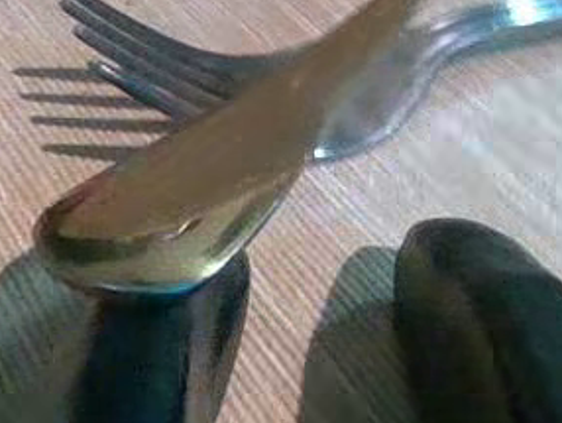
Please tell me the depth of the point at x=146, y=396 as seen from the camera.
A: 18 cm
B: 7 cm
C: 11 cm
D: 29 cm
=> B
From the camera's viewpoint, is the point at x=142, y=364 closer in than the point at x=71, y=22?
A: No
B: Yes
=> B
Need to know the nearer one: the point at x=303, y=16 or the point at x=79, y=115.
A: the point at x=303, y=16
B: the point at x=79, y=115
=> B
Straight-line distance, the point at x=535, y=266 to the point at x=79, y=115?
A: 7 cm
B: 15 cm
=> A
Where along the depth axis is the point at x=535, y=266, counting from the camera?
A: 18 cm
B: 8 cm
=> B
Say how far the point at x=360, y=242 is from the point at x=146, y=396.
A: 11 cm
B: 8 cm
C: 6 cm
=> C
Depth to the point at x=360, y=242, please.
A: 12 cm
B: 17 cm
=> A
